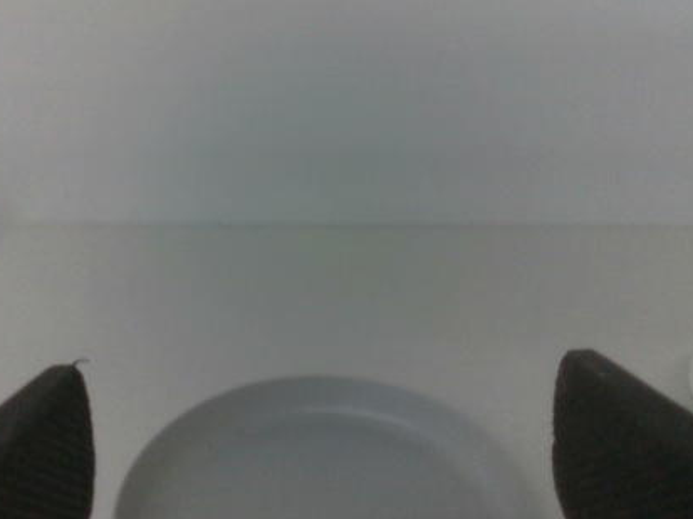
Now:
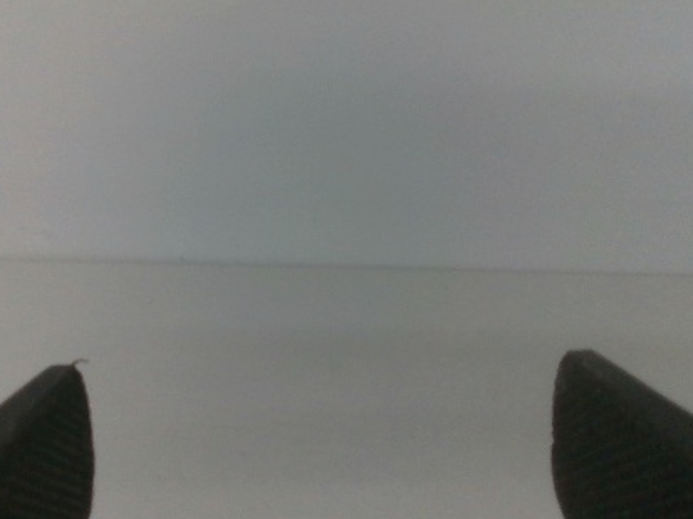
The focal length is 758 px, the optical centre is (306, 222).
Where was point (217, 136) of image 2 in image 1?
[253, 86]
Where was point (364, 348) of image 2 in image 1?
[406, 278]
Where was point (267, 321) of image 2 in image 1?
[308, 262]
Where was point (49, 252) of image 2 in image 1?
[94, 217]
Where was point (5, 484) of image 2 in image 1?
on the gripper
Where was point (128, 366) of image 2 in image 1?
[172, 295]
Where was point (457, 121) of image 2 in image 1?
[483, 61]
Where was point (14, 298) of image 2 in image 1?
[60, 251]
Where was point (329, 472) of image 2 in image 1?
[377, 365]
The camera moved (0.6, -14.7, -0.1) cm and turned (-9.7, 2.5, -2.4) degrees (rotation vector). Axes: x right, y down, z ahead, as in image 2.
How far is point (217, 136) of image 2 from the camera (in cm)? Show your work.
In image 1: (253, 86)
Lens distortion: small
With the camera's turn undone = (253, 86) rotated by (9.7, -2.5, 2.4) degrees = (225, -56)
Shift in y = -56 - 136 = -192 px
Pixels from centre = -56 - 222 = -278 px
Depth = (focal length * move down - pixels from centre * move ahead) / shift = (758 * (-14.7) - (-278) * (-0.1)) / (-192) = (-11142.6 - 27.8) / (-192) = -11170.4 / (-192) = 58.2 cm
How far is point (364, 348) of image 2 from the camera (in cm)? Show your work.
In image 1: (406, 278)
Lens distortion: small
With the camera's turn undone = (406, 278) rotated by (9.7, -2.5, 2.4) degrees = (373, 153)
Shift in y = 153 - 348 = -195 px
Pixels from centre = 153 - 222 = -69 px
Depth = (focal length * move down - pixels from centre * move ahead) / shift = (758 * (-14.7) - (-69) * (-0.1)) / (-195) = (-11142.6 - 6.9) / (-195) = -11149.5 / (-195) = 57.2 cm
